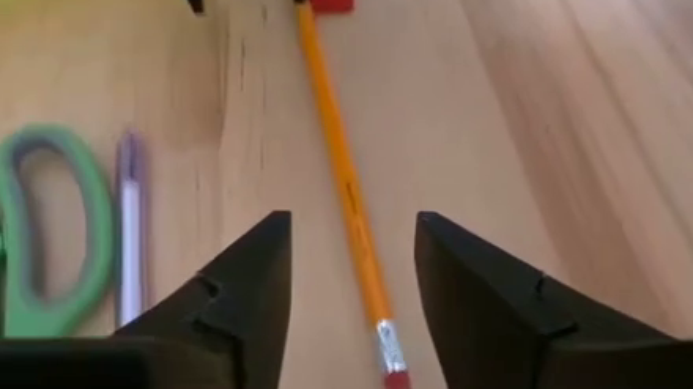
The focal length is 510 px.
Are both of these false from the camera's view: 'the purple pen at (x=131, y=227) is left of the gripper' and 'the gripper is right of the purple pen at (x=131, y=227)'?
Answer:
no
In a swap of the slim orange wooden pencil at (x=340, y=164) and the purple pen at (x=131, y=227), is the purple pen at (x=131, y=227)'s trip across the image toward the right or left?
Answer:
right
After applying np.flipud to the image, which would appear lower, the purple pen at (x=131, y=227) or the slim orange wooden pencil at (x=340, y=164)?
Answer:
the slim orange wooden pencil
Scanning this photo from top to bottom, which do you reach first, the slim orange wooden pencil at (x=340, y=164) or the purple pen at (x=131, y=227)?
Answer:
the slim orange wooden pencil
